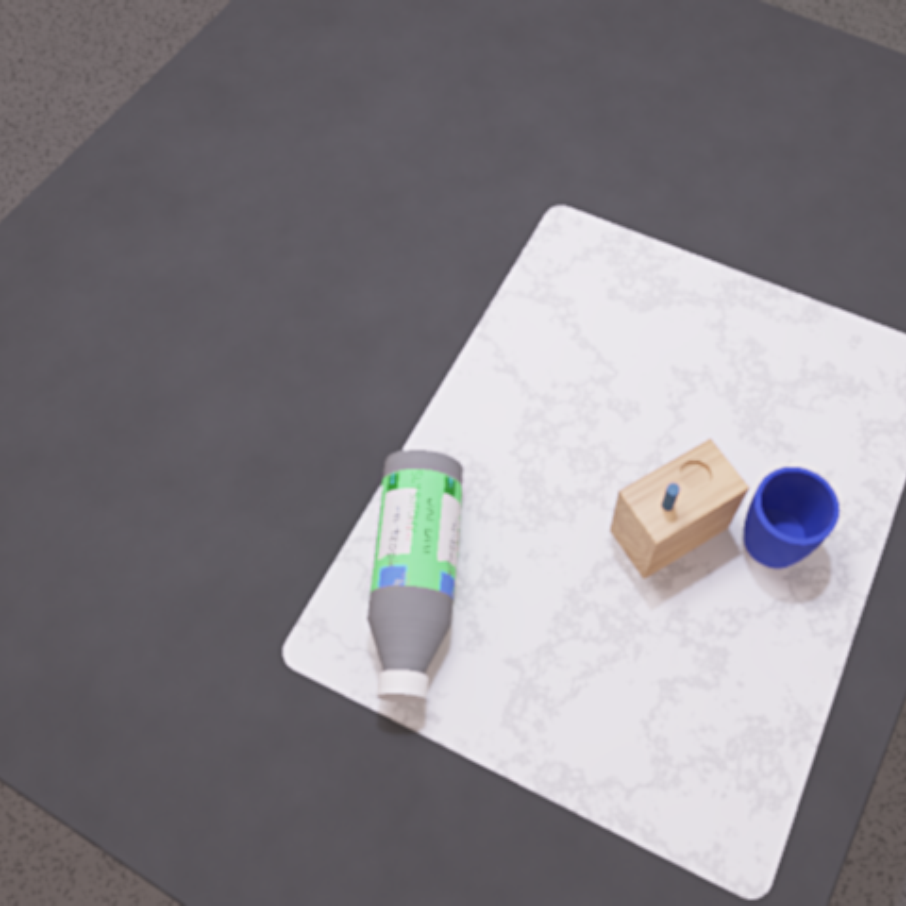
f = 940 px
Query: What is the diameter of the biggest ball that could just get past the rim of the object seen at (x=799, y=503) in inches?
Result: 1.8 inches
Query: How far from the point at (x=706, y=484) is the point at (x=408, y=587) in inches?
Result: 7.7 inches
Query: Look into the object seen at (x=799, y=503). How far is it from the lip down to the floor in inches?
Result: 2.1 inches
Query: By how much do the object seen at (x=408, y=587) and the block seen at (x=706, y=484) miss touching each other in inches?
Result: 4.0 inches
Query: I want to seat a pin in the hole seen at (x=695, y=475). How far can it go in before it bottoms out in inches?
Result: 0.2 inches
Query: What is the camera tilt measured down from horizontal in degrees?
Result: 63°
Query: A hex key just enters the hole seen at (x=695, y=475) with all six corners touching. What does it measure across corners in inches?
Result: 0.8 inches
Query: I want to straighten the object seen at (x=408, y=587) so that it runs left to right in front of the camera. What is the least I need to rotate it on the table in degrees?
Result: 86°
